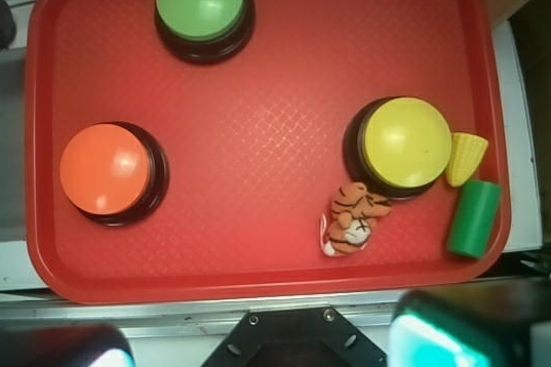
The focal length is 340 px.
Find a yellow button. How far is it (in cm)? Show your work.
Position in the image: (406, 136)
Edge pixels: (406, 97), (406, 187)
Apparent size = 187 - 97 = 90 px
Actual size: about 7.1 cm
Depth = focal length * actual size / apparent size = 340 * 7.1 / 90 = 26.8 cm
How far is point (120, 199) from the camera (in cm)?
25.7
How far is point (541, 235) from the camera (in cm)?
29.7
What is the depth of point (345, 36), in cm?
29.8
